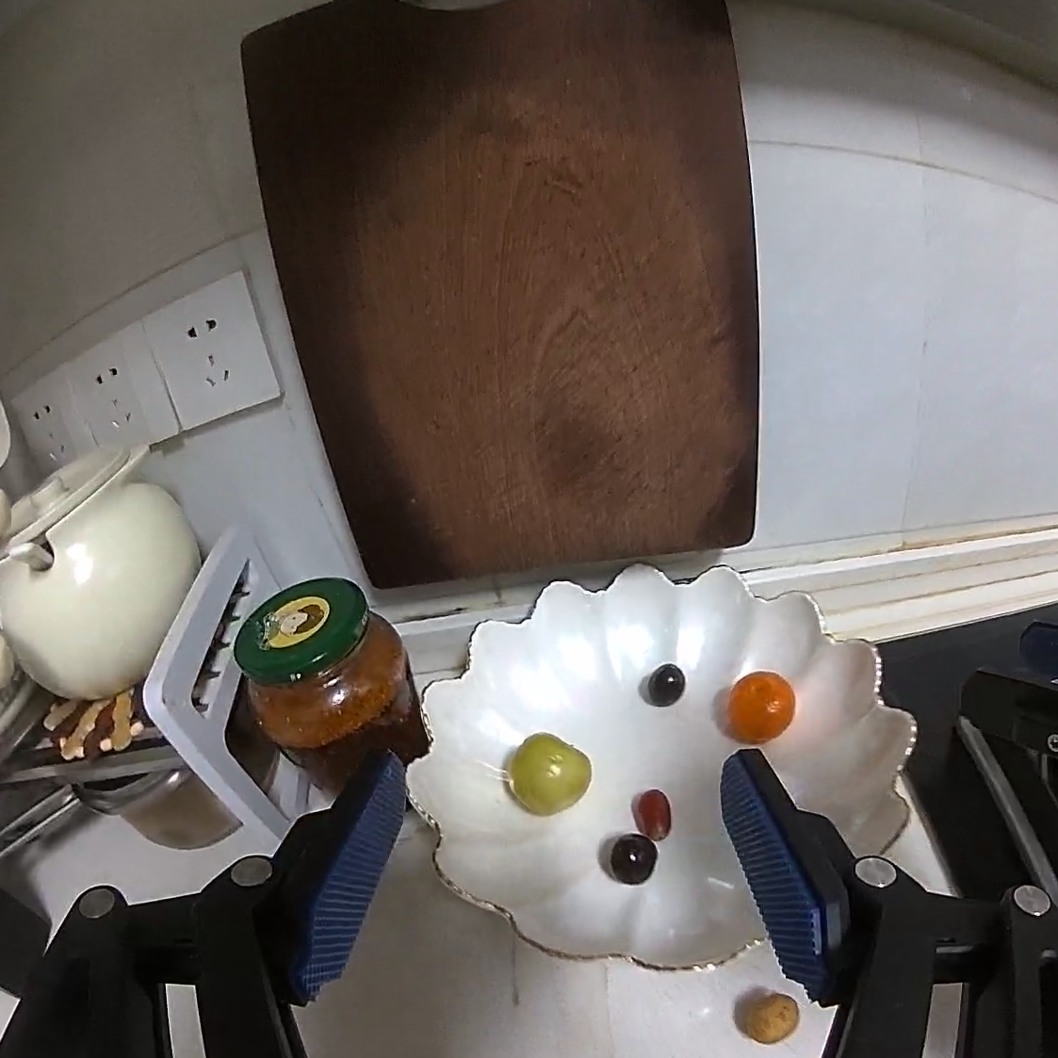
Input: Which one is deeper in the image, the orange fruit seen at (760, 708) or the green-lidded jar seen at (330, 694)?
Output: the orange fruit
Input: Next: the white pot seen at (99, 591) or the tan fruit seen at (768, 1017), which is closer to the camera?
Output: the tan fruit
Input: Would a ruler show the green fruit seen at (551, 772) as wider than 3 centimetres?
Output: yep
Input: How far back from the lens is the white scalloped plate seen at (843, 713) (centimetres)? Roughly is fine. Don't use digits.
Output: thirty-three centimetres
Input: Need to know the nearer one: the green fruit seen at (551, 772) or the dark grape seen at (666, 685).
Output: the green fruit
